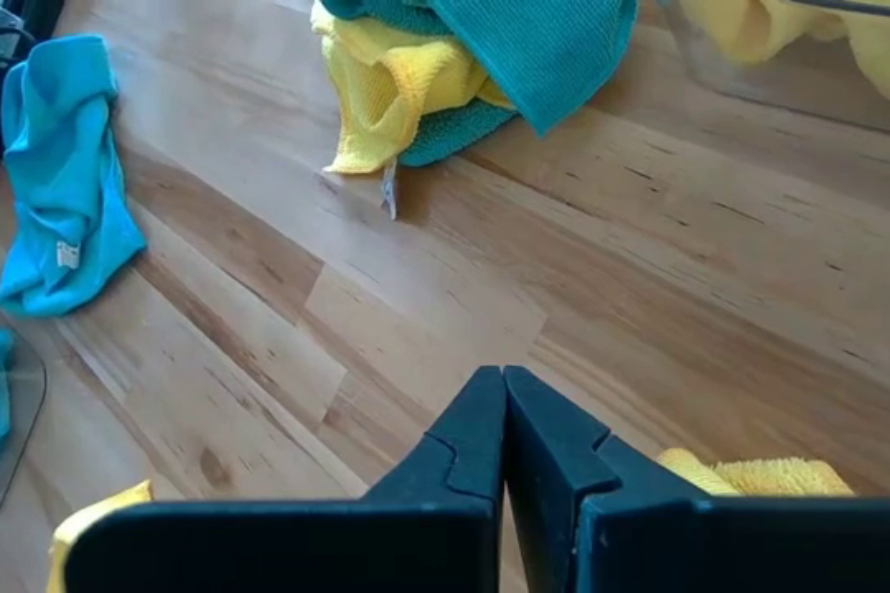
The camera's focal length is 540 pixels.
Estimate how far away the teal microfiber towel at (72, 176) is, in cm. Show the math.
Physical span ≈ 21.7 cm
Opposite edges: (69, 310), (76, 36)
Span in the image = √((76 - 69)² + (310 - 36)²) = 274 px
Depth = focal length × physical span / span in the image = 540 × 21.7 / 274 = 42.8 cm
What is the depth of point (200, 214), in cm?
38.1
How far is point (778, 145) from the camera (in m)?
0.22
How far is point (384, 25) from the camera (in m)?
0.26
